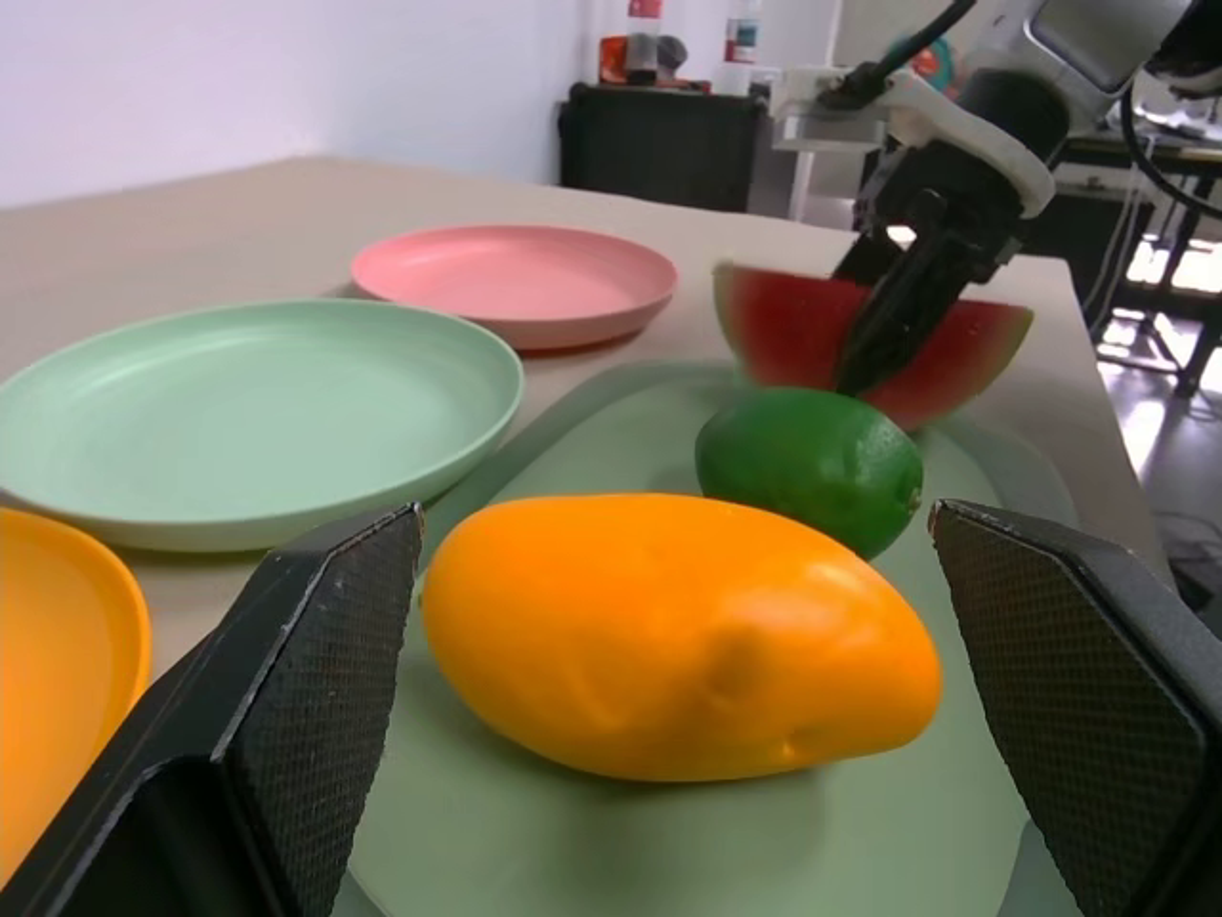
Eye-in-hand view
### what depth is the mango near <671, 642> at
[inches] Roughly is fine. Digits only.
5

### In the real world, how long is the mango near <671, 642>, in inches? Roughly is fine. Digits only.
4

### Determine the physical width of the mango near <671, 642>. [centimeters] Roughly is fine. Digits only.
6

